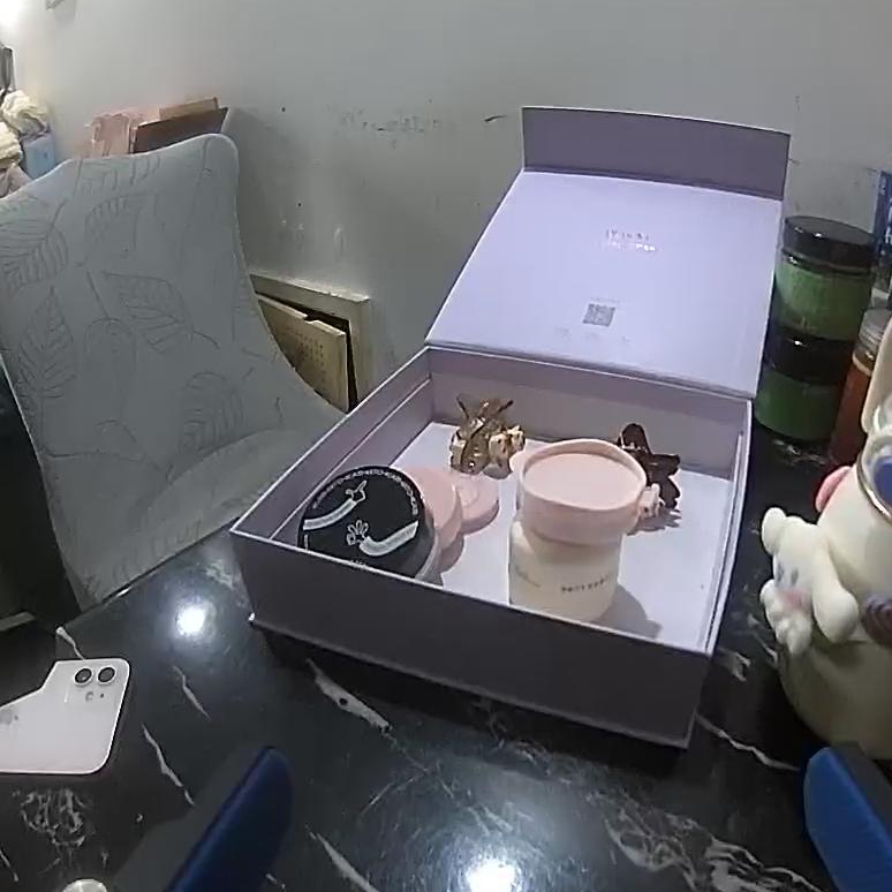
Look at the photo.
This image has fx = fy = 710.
Operator: If this photo were rotated 90 degrees clockwise, would the pink lid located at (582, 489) be below or above the black round compact?
Robot: Below
Operator: Horizontally speaking, is the black round compact between the pink lid and the left edge of the image?
Robot: Yes
